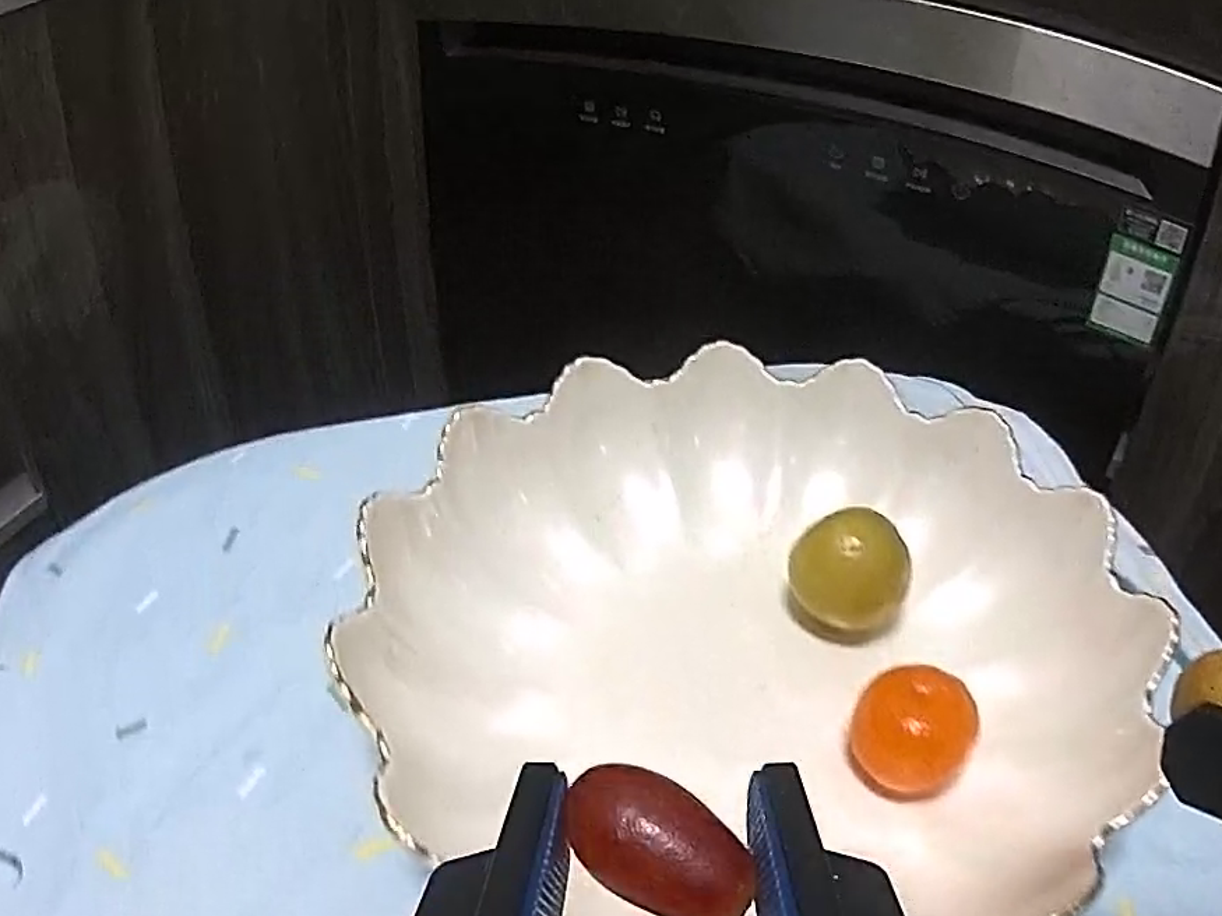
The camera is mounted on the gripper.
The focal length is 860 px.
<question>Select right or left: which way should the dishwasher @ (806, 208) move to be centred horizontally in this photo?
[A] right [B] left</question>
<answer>B</answer>
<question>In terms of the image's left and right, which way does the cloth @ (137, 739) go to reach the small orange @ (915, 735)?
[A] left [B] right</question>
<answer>B</answer>
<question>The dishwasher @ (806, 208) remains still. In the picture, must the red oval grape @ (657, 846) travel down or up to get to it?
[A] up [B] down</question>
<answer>A</answer>
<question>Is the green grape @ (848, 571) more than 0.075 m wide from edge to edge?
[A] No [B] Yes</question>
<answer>A</answer>
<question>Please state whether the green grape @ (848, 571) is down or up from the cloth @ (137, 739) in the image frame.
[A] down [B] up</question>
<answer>B</answer>
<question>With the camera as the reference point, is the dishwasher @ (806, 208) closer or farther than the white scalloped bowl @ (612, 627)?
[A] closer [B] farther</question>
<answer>B</answer>
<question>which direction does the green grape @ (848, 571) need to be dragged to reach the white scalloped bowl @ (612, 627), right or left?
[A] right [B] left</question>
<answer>B</answer>
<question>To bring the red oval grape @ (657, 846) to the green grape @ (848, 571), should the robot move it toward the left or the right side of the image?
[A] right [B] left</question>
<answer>A</answer>
